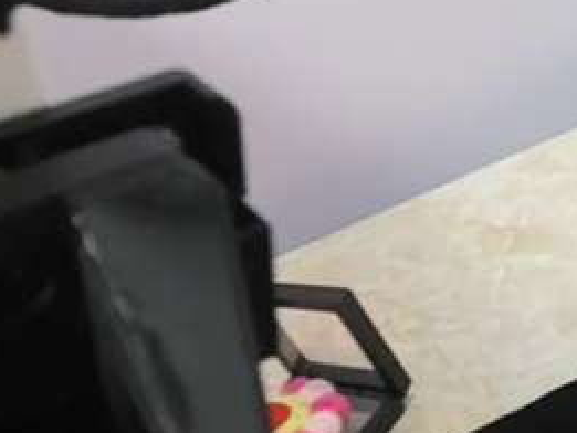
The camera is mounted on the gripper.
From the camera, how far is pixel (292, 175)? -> 72.7 centimetres
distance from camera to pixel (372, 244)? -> 67.1 centimetres
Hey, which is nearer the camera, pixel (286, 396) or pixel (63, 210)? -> Pixel (63, 210)
